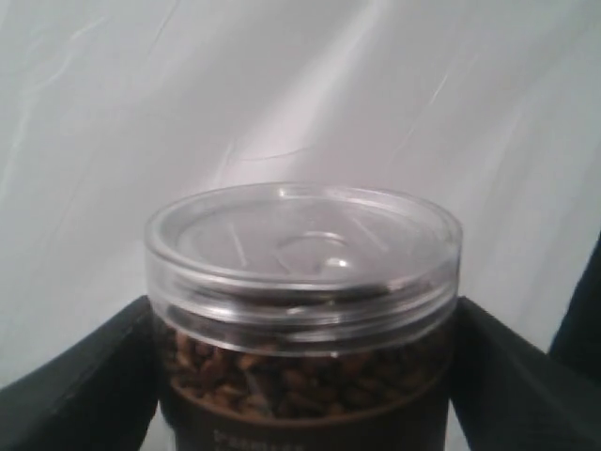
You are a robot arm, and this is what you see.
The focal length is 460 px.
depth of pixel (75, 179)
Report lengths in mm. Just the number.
487
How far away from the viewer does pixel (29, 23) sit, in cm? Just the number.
44.0
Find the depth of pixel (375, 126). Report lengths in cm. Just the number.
47.7
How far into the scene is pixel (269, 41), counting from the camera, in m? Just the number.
0.470
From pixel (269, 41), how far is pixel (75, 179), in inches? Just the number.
9.7
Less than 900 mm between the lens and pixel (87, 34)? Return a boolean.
true
